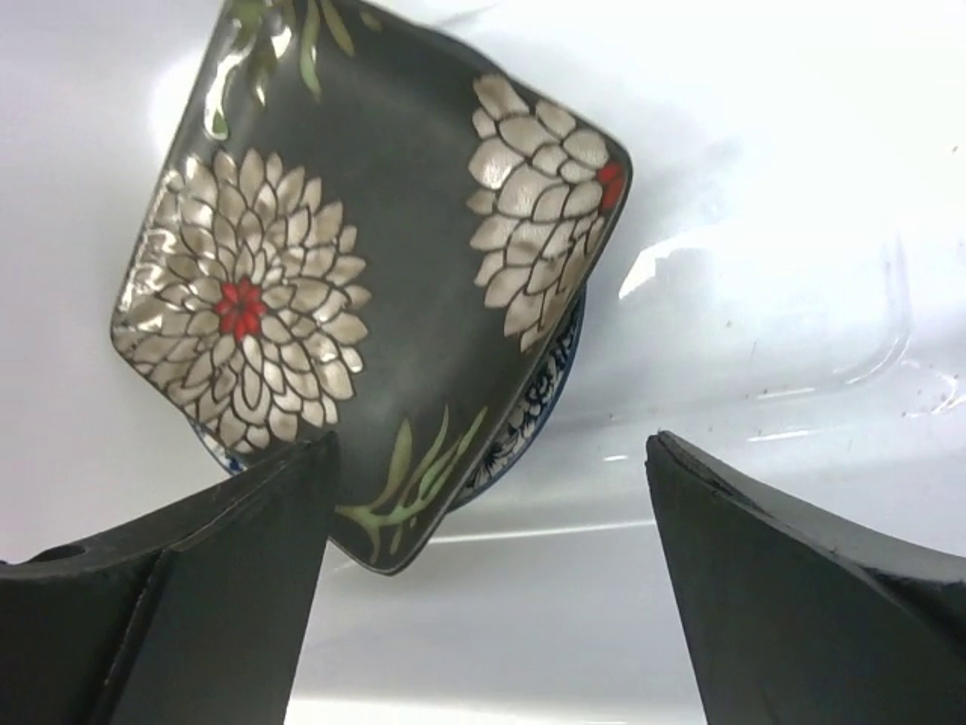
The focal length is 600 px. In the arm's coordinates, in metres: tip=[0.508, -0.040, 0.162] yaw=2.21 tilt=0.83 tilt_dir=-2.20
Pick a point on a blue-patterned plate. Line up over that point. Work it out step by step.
Blue-patterned plate: at (532, 414)
Spot straight below the gripper: (558, 398)
Error right in the picture ≈ -0.011 m
Error up in the picture ≈ -0.008 m
Picture right, in the arm's axes = (cos(yaw), sin(yaw)) = (cos(2.21), sin(2.21)) = (-0.597, 0.803)
Picture up, in the arm's axes = (-sin(yaw), cos(yaw)) = (-0.803, -0.597)
Move = error right × picture right + error up × picture up = -0.011 × (-0.597, 0.803) + (-0.008) × (-0.803, -0.597) = (0.013, -0.004) m
New position = tip + move = (0.508, -0.040) + (0.013, -0.004) = (0.521, -0.044) m
Distance to move = √(0.013² + (-0.004)²) = 0.014 m
Lined up before the move (within 0.02 m)? 0.014 < 0.02, so yes
